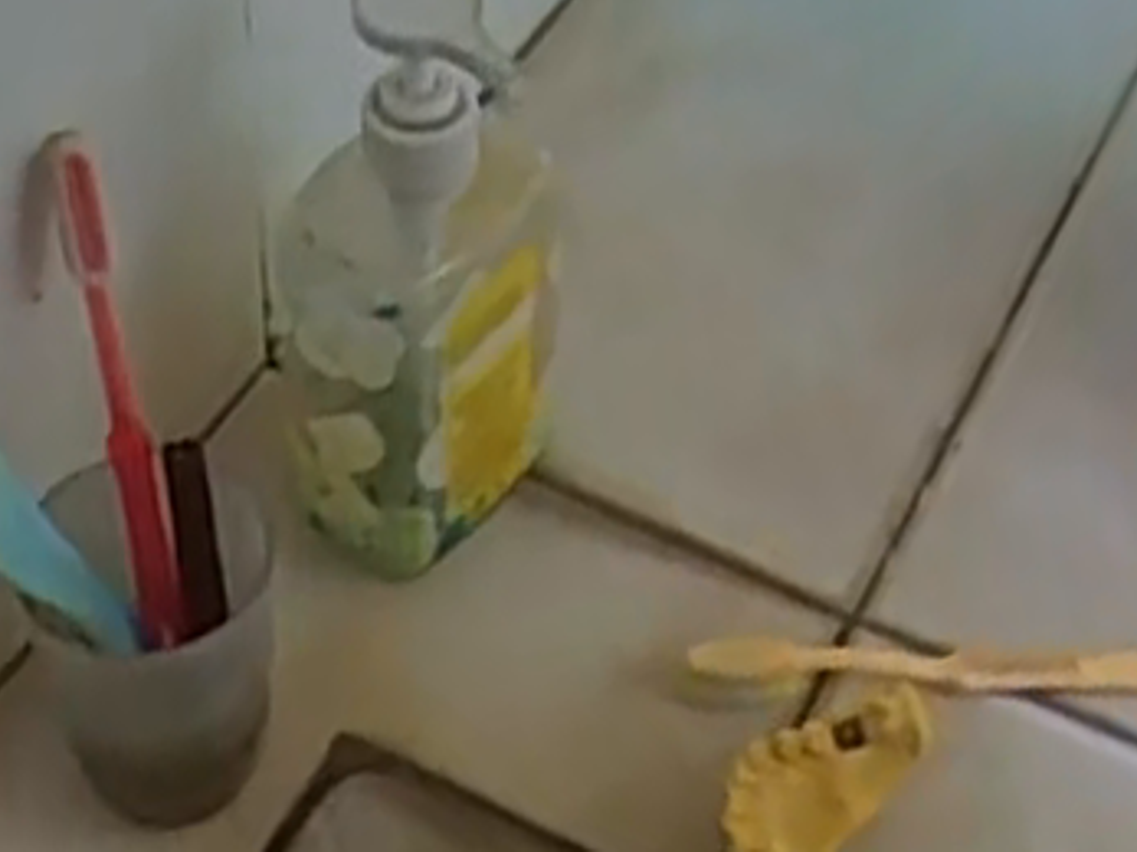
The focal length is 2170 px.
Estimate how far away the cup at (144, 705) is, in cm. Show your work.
Endpoints: (105, 463), (108, 804)
Actual size: about 9.0 cm
Size in pixels = sqrt((108 - 105)^2 + (804 - 463)^2) = 341 px
Distance from the camera = focal length * actual size / size in pixels = 2170 * 9.0 / 341 = 57.3 cm
